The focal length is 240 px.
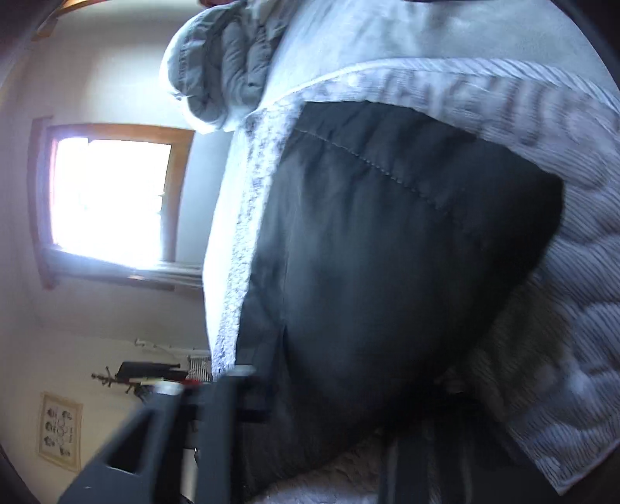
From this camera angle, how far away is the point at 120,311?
2.177m

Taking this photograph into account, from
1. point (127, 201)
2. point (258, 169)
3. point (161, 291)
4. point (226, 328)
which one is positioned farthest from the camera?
point (161, 291)

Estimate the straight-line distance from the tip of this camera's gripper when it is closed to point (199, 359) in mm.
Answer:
3081

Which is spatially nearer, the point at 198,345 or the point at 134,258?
the point at 134,258

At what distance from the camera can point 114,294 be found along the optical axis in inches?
82.02

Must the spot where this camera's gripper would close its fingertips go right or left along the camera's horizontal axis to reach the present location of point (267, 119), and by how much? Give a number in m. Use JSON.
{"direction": "left", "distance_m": 0.095}

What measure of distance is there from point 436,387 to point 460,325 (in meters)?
0.042

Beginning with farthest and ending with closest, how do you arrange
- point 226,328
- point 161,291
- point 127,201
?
point 161,291, point 127,201, point 226,328

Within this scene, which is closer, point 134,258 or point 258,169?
point 258,169

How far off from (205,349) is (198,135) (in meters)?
2.601

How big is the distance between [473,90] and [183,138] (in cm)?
238.1

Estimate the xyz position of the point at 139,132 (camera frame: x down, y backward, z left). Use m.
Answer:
(-1.239, -1.543, 1.602)

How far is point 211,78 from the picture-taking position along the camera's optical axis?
638mm

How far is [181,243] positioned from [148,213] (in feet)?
1.625

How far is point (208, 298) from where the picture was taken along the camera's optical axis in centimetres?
146.1

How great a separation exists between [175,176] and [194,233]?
62.5 centimetres

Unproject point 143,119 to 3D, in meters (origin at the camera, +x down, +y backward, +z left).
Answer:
(-1.346, -1.492, 1.550)

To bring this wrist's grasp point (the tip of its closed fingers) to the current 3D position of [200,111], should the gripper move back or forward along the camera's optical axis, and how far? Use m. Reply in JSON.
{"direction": "forward", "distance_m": 0.586}

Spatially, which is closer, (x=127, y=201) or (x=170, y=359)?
(x=127, y=201)

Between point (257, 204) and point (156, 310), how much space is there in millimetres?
2678

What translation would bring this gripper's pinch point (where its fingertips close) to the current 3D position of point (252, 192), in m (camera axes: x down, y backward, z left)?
(-0.207, -0.406, 0.137)

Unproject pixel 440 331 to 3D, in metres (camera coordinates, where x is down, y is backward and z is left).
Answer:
(0.021, -0.063, -0.041)

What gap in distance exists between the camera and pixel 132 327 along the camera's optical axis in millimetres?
2303

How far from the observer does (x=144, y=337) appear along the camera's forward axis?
7.932 feet

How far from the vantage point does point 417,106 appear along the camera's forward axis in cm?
9.2

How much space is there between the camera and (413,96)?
0.308 ft

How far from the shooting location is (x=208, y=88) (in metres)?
0.661
